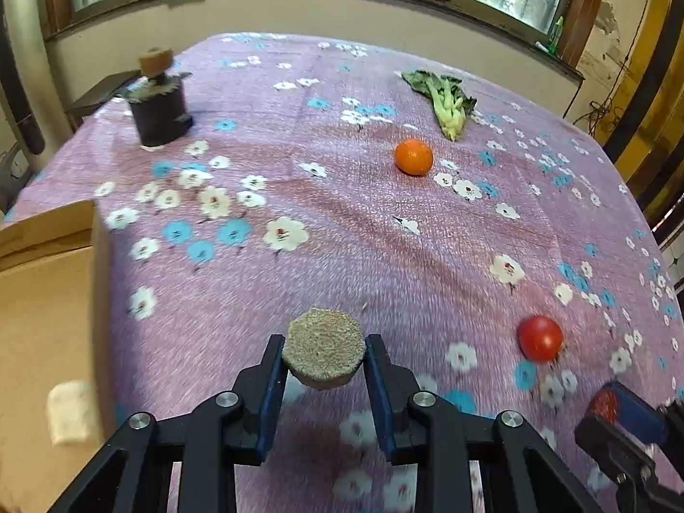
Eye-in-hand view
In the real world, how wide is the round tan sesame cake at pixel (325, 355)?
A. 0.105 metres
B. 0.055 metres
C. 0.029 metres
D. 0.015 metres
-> C
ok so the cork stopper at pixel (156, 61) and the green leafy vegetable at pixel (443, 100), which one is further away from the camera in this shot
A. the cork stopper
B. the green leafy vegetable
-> B
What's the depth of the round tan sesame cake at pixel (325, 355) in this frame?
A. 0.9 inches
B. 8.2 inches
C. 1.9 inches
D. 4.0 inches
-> D
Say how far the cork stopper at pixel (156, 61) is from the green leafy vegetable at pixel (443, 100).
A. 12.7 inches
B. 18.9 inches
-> A
